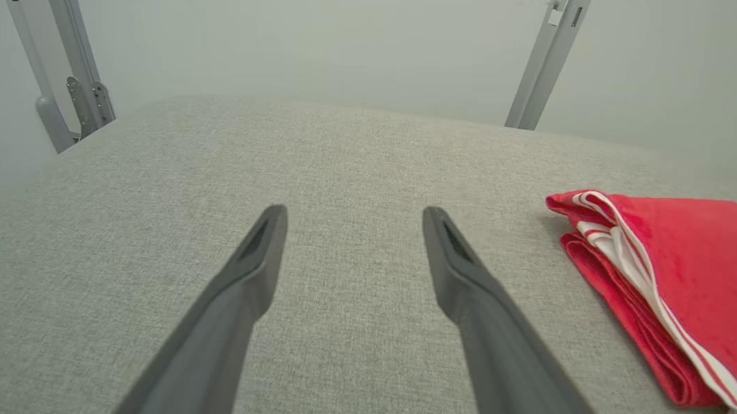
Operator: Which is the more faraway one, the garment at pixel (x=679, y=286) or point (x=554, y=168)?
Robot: Point (x=554, y=168) sits farther back.
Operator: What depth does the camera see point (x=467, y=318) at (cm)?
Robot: Close to 8 cm.
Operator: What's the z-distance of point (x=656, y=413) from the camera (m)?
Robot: 0.18 m from the camera.
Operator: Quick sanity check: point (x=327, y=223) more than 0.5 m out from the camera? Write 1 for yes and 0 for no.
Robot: 0
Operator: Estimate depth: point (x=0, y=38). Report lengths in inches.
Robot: I'd estimate 21 in.
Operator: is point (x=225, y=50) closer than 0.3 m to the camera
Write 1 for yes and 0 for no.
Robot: 0
